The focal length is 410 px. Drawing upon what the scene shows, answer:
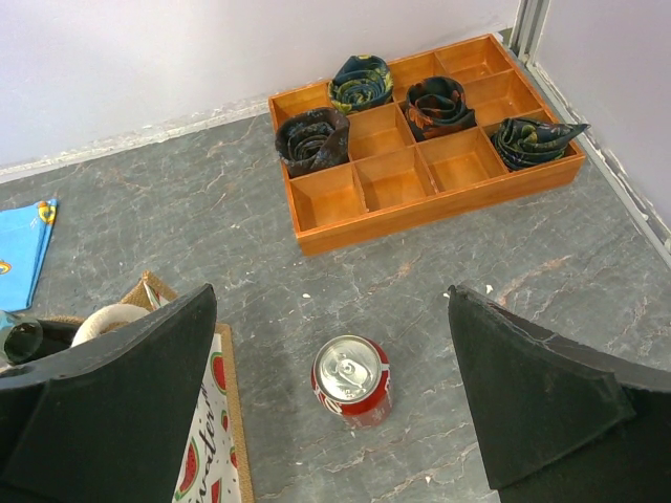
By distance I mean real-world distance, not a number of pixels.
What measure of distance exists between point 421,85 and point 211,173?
32.5cm

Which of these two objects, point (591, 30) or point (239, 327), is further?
point (591, 30)

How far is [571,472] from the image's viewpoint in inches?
2.87

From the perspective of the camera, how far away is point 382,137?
0.584m

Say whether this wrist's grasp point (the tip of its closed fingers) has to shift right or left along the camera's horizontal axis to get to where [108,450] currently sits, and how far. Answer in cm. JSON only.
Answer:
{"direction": "left", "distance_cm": 4.3}

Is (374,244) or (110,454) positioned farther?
(374,244)

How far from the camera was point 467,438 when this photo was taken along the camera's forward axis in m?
0.384

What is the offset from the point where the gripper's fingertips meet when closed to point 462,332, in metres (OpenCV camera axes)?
(0.043, 0.009, -0.018)

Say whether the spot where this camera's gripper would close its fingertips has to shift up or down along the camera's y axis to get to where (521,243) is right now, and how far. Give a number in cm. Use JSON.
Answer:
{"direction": "up", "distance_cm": 2.7}

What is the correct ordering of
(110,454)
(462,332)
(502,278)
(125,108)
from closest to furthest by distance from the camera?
(110,454)
(462,332)
(502,278)
(125,108)

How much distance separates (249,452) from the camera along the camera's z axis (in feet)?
1.341

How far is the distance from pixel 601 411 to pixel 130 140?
0.735 meters

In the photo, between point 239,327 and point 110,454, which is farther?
point 239,327

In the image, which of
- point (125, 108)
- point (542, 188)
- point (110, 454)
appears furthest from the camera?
point (125, 108)

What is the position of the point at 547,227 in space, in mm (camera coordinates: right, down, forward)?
(250, -29, 479)

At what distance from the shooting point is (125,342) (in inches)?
3.70

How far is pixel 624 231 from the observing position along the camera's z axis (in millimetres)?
462

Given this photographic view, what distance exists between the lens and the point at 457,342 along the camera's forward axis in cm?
13.8

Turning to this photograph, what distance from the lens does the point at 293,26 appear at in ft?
1.863

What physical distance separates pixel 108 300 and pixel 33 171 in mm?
323

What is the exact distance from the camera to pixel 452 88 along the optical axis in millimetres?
532

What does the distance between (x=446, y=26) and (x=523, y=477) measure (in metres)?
0.677

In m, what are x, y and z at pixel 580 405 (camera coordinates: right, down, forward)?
(0.041, 0.026, 0.068)

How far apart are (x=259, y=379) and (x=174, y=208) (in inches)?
11.45

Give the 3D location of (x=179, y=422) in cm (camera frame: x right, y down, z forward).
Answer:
(-4.4, 4.9, 11.6)

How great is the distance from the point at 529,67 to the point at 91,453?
0.770 metres

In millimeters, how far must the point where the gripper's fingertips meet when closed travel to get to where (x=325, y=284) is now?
340
